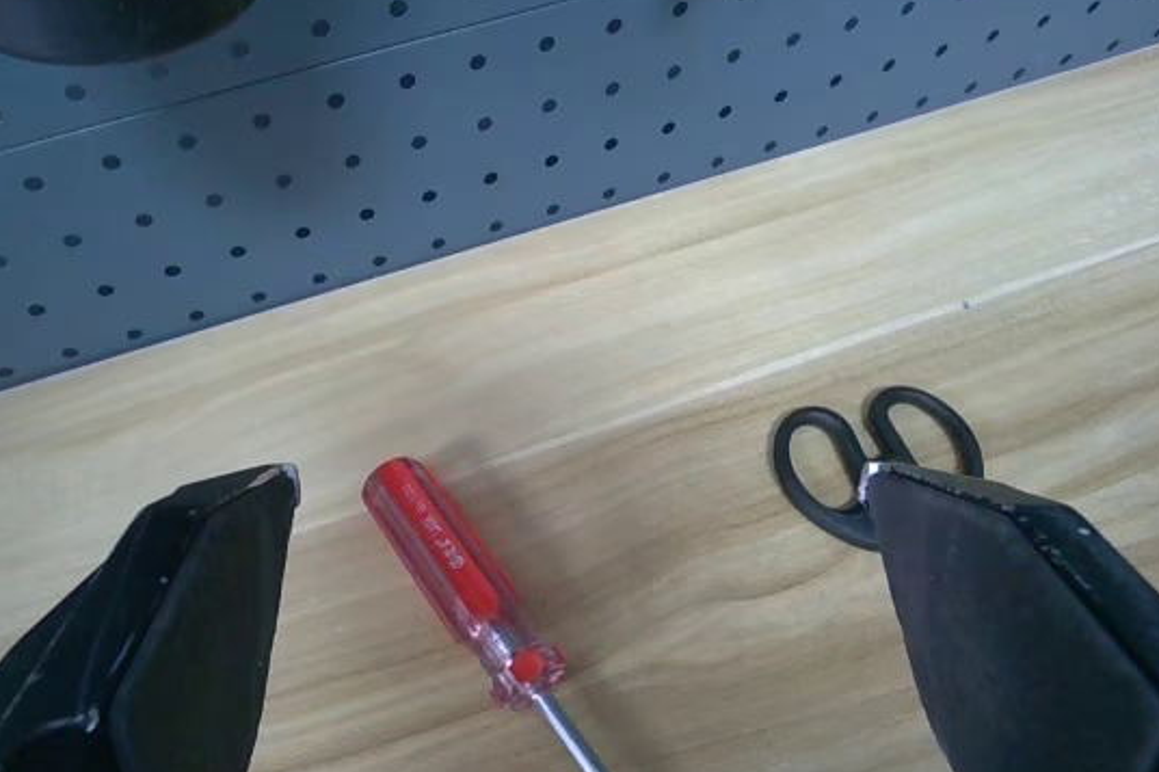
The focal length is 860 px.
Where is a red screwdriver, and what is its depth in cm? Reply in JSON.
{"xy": [431, 535], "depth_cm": 26.4}
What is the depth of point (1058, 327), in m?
0.29
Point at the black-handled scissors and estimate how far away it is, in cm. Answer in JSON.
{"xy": [848, 524], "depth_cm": 25.5}
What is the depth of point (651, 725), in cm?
23.6
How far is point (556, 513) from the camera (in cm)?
27.4
